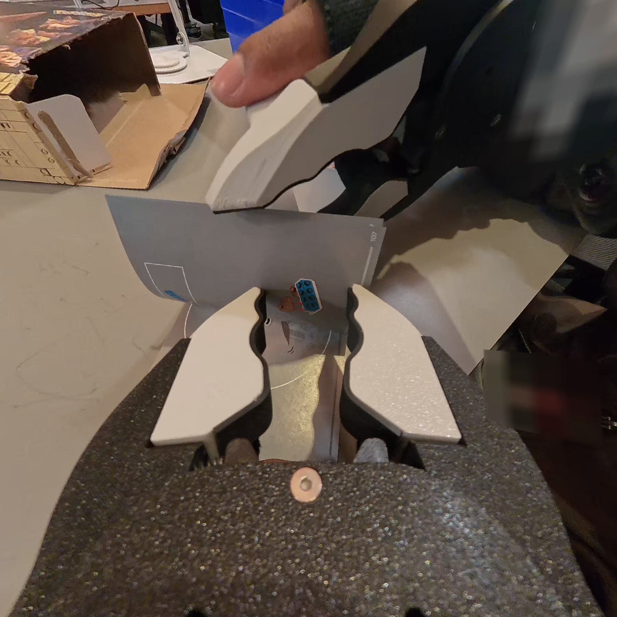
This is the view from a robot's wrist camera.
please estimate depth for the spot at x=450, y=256 approximately 247 millimeters
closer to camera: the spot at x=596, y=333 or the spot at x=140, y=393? the spot at x=140, y=393
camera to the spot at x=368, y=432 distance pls approximately 70 millimeters
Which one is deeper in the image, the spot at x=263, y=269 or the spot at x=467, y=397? the spot at x=263, y=269
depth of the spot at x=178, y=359 approximately 83 millimeters
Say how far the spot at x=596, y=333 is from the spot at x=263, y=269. approximately 348 millimeters
